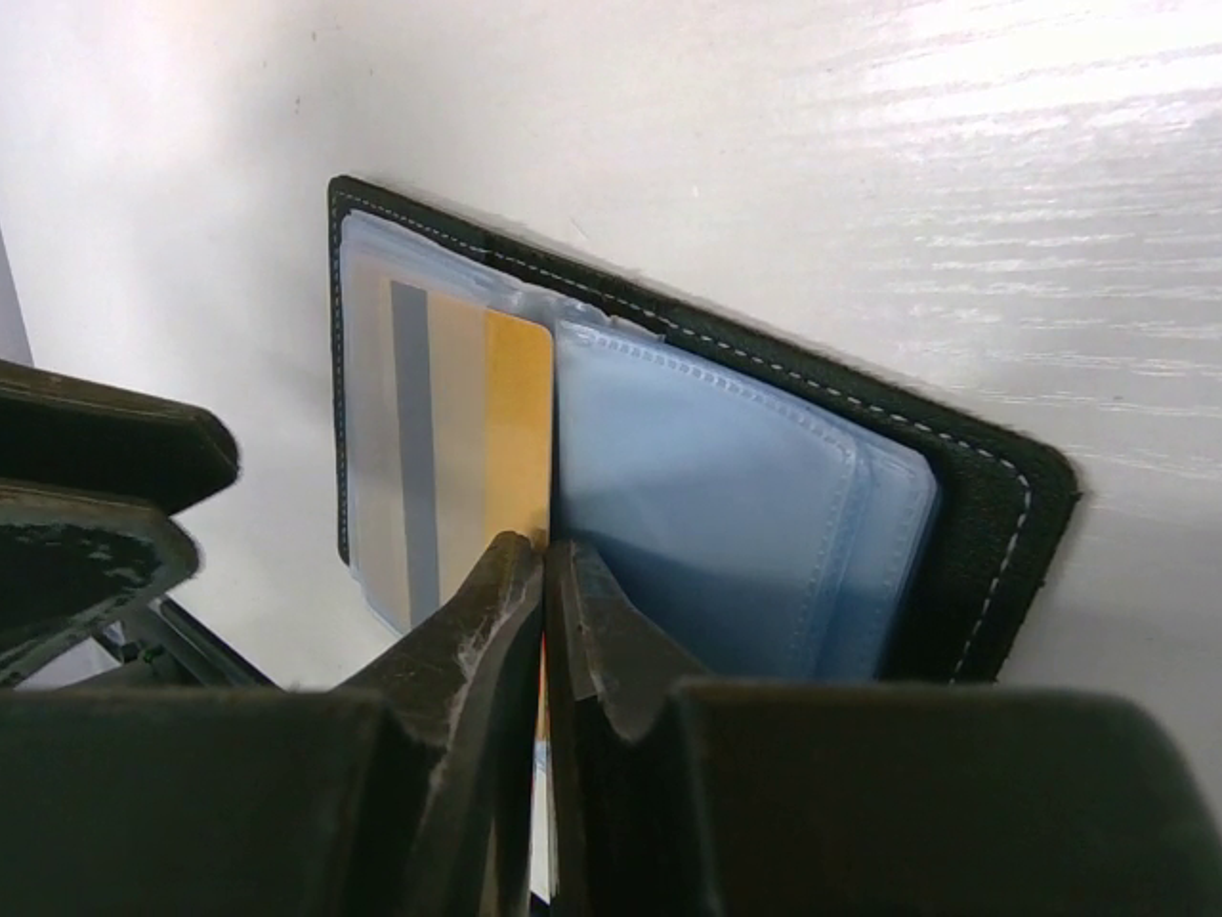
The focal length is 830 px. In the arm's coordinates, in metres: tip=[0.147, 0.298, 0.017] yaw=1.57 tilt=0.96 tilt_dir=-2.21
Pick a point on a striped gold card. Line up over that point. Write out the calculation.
Striped gold card: at (449, 367)
Where the gripper would land: (544, 556)
Error right in the image ~ -0.031 m
Error up in the image ~ 0.029 m
Image right, in the arm's axes = (cos(yaw), sin(yaw)) = (cos(1.57), sin(1.57)) = (0.001, 1.000)
Image up, in the arm's axes = (-sin(yaw), cos(yaw)) = (-1.000, 0.001)
Move = error right * image right + error up * image up = -0.031 * (0.001, 1.000) + 0.029 * (-1.000, 0.001) = (-0.029, -0.031) m
Target = tip + move = (0.147, 0.298) + (-0.029, -0.031) = (0.118, 0.267) m
Distance to move = sqrt((-0.029)**2 + (-0.031)**2) = 0.042 m
Lined up before moving (within 0.02 m)? 0.042 >= 0.02, so no
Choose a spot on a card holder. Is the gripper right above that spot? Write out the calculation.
Card holder: at (1001, 497)
Where the gripper would land: (544, 556)
Error right in the image ~ 0.070 m
Error up in the image ~ 0.033 m
Image right, in the arm's axes = (cos(yaw), sin(yaw)) = (cos(1.57), sin(1.57)) = (0.001, 1.000)
Image up, in the arm's axes = (-sin(yaw), cos(yaw)) = (-1.000, 0.001)
Move = error right * image right + error up * image up = 0.070 * (0.001, 1.000) + 0.033 * (-1.000, 0.001) = (-0.033, 0.070) m
Target = tip + move = (0.147, 0.298) + (-0.033, 0.070) = (0.114, 0.368) m
Distance to move = sqrt((-0.033)**2 + 0.070**2) = 0.077 m
Lined up (within 0.02 m)? 0.077 >= 0.02, so no
